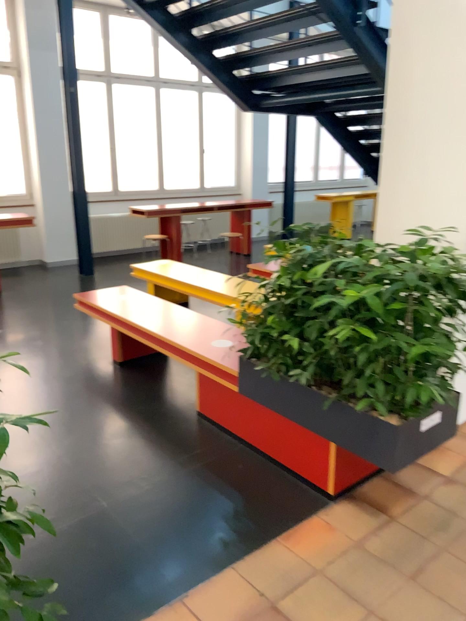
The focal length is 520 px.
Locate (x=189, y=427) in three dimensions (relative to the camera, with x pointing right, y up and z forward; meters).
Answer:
(-0.26, -0.75, 3.16)

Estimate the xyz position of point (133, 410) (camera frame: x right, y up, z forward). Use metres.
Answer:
(-0.64, -0.69, 3.36)

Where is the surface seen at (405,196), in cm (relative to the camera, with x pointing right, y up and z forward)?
(100, 62, 299)

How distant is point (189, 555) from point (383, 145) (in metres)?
2.39

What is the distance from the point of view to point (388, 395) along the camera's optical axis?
6.95 ft

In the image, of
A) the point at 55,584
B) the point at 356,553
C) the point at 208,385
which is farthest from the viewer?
the point at 208,385

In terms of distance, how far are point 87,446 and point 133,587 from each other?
1091mm

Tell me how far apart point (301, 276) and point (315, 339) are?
0.30 metres

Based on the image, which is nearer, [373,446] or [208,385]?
[373,446]

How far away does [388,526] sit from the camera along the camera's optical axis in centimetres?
231

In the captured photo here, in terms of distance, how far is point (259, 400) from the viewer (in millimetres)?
2762

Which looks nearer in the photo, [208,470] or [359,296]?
[359,296]

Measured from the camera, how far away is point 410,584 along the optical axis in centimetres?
199

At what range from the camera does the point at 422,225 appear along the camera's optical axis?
7.54 feet

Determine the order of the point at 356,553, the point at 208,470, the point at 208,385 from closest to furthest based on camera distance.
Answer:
the point at 356,553, the point at 208,470, the point at 208,385

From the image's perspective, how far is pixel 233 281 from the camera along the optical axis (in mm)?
4930

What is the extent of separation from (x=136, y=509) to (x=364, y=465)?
1.15 meters

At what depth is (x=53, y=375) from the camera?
385cm

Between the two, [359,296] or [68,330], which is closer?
[359,296]

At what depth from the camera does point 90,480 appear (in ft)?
8.63

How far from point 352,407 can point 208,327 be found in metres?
1.49

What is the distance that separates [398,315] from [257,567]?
3.78ft

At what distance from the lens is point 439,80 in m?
2.73
